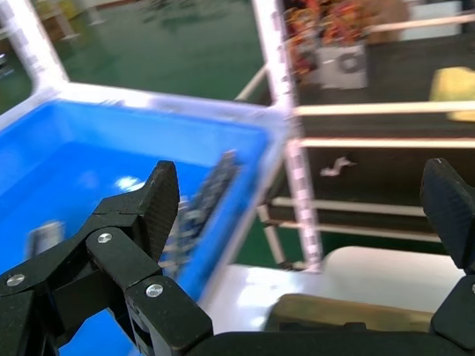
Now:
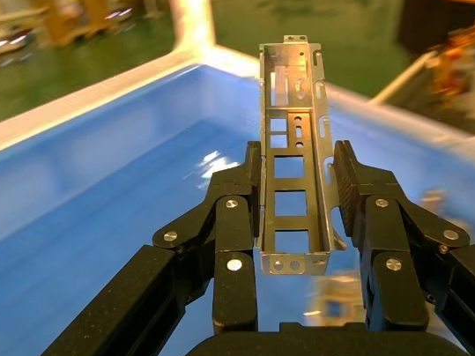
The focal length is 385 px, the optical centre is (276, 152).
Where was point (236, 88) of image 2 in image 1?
[84, 114]
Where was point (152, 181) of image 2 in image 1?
[28, 199]
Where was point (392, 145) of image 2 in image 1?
[197, 129]
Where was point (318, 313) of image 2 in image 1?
hidden
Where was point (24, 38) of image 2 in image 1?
out of view
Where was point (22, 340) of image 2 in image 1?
out of view
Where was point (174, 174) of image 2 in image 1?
[45, 189]
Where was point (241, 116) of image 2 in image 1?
[95, 134]
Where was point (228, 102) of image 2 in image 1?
[82, 126]
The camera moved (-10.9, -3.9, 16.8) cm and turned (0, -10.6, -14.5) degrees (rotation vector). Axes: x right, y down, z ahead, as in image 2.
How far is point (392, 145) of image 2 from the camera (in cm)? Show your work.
Same point in image 1: (197, 129)
Lens distortion: small
With the camera's turn undone = (197, 129) rotated by (0, 10.6, 14.5) degrees = (277, 120)
Shift in x = 277 - 392 = -115 px
Pixels from centre = 277 - 276 = 1 px
Depth = (focal length * move right - pixels from centre * move ahead) / shift = (385 * (-10.9) - 1 * 16.8) / (-115) = (-4196.5 - 16.8) / (-115) = -4213.3 / (-115) = 36.6 cm
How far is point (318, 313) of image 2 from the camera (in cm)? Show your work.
Same point in image 1: hidden, so can't triangulate
Depth by eye ~ 26.7 cm
